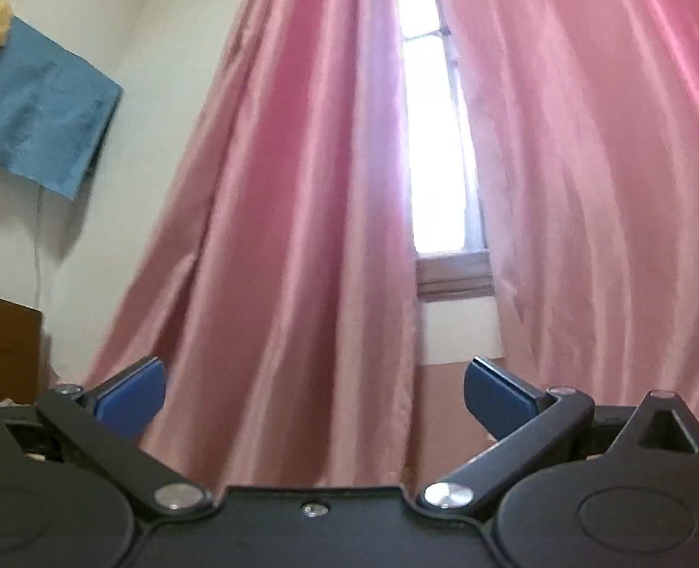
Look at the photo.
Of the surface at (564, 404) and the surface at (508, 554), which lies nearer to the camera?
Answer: surface at (508, 554)
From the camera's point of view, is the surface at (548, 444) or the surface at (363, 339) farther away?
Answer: surface at (363, 339)
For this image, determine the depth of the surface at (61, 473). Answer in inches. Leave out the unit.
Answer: 2.2
